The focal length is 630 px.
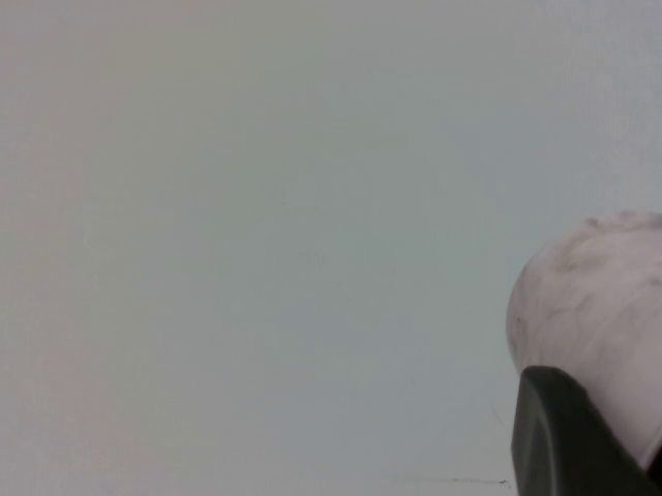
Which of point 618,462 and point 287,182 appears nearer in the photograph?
point 618,462

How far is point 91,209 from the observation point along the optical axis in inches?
16.25

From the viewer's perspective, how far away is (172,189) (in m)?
0.41

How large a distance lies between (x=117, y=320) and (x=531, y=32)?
32.6 centimetres

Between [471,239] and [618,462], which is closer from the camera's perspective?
[618,462]

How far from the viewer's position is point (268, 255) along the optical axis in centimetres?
40.8

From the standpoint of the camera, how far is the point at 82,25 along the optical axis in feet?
1.36

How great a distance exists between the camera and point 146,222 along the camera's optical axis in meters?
0.41

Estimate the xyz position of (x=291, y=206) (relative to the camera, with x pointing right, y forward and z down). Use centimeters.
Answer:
(-2.7, 40.9, -3.1)

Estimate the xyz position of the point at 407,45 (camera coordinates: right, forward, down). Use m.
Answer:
(0.048, 0.410, -0.135)

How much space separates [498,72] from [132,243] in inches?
10.27

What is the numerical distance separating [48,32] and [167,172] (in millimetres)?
120

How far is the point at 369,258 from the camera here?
1.334 feet

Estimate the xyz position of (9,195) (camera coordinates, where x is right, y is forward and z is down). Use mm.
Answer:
(-211, 414, -38)

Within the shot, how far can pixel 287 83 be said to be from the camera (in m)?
0.41

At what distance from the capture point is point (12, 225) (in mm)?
413

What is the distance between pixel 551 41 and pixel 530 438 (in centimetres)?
36.0

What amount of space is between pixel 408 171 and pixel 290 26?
0.12m

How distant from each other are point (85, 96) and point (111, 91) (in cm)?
1.7

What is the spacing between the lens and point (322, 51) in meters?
0.41
